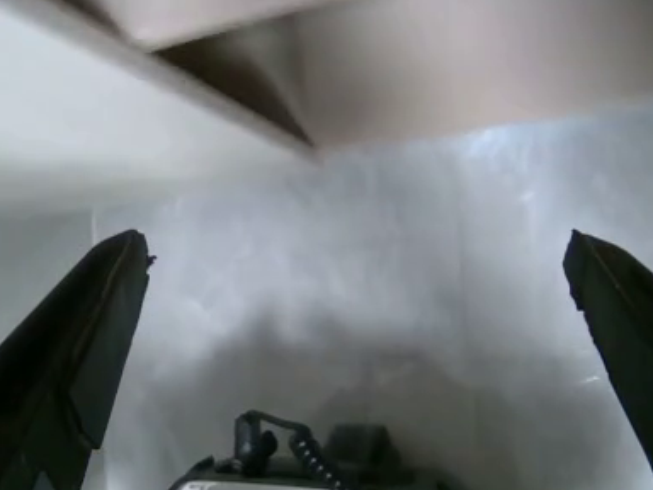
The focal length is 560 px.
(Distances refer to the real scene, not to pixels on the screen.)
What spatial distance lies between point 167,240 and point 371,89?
15.40 inches

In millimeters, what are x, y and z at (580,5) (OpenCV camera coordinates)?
(228, -215, 505)

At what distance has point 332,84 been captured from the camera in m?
0.60

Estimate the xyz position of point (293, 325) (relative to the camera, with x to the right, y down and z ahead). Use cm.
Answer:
(-4.5, 10.9, 74.8)

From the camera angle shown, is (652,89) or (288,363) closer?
(652,89)

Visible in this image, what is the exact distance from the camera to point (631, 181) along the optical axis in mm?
589

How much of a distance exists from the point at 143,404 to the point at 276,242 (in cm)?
32.9

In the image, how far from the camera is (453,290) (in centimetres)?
66.7

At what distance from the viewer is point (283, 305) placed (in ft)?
2.46

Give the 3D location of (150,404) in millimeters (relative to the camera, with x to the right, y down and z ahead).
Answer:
(-264, 239, 822)

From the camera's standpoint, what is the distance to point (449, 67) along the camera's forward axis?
0.55 metres

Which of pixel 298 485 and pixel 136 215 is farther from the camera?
pixel 136 215

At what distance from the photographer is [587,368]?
600 mm

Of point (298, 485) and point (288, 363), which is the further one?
point (288, 363)

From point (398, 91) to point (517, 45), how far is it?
4.69 inches

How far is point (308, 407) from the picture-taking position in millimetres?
734

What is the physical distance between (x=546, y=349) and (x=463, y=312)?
0.10m

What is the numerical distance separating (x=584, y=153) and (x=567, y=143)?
0.02m

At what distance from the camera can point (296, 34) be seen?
2.021 feet

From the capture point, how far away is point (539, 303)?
62.8 centimetres

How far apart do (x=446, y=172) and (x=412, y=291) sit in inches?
5.89
